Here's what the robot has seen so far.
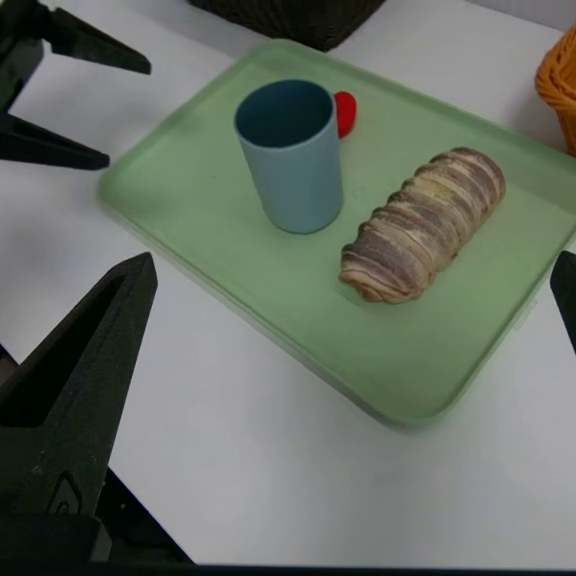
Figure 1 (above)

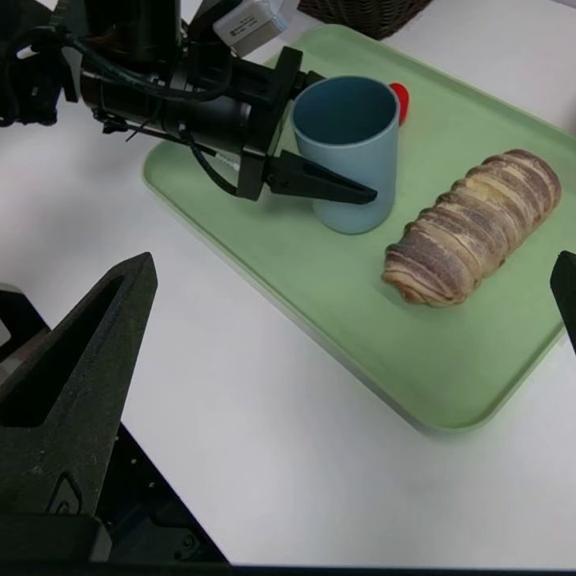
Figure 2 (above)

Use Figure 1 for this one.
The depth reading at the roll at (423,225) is 370 mm.
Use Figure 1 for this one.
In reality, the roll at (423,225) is 67 mm wide.
